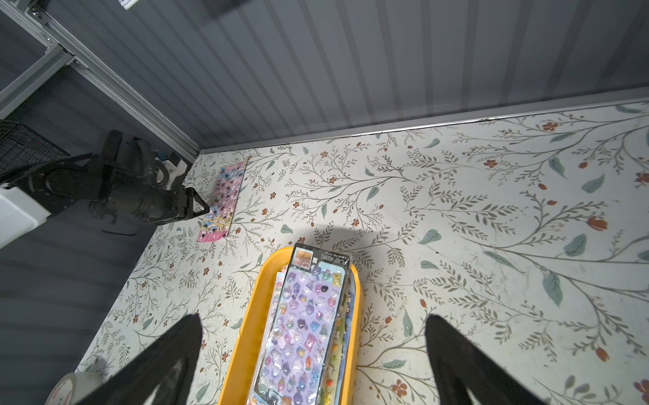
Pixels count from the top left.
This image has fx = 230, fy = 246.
<question>Guess how far the point at (84, 292) is from the lens.
[A] 23.3 in
[B] 10.8 in
[C] 50.2 in
[D] 5.0 in</question>
<answer>A</answer>
<question>Compute the depth of the point at (120, 142) in camera coordinates.
[A] 5.3 in
[B] 8.8 in
[C] 3.2 in
[D] 14.5 in</question>
<answer>D</answer>
<question>Can you tell how much farther the camera is from the point at (62, 55) than from the point at (288, 357)?
[A] 9.8 in
[B] 20.4 in</question>
<answer>A</answer>
<question>What is the depth value of the point at (78, 241)?
[A] 4.7 in
[B] 10.4 in
[C] 22.8 in</question>
<answer>C</answer>
